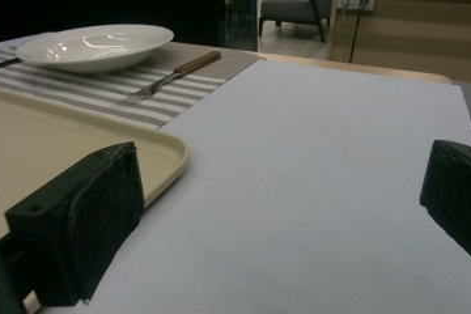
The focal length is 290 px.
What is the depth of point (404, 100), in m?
0.332
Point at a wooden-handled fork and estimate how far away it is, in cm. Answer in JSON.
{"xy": [177, 71], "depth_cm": 39.5}
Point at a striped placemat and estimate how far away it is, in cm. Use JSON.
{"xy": [115, 92], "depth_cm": 35.7}
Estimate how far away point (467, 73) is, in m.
1.277
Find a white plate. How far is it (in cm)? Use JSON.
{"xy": [96, 43], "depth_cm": 48.3}
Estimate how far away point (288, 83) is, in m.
0.380
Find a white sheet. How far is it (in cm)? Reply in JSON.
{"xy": [325, 170], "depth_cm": 22.8}
